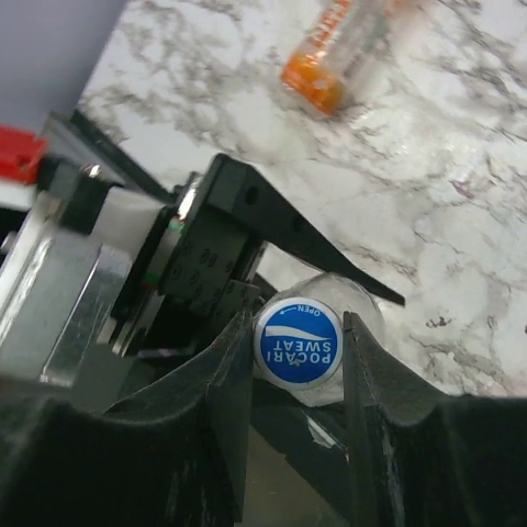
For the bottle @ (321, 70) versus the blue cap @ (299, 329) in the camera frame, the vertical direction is up.
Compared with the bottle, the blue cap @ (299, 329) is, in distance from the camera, closer.
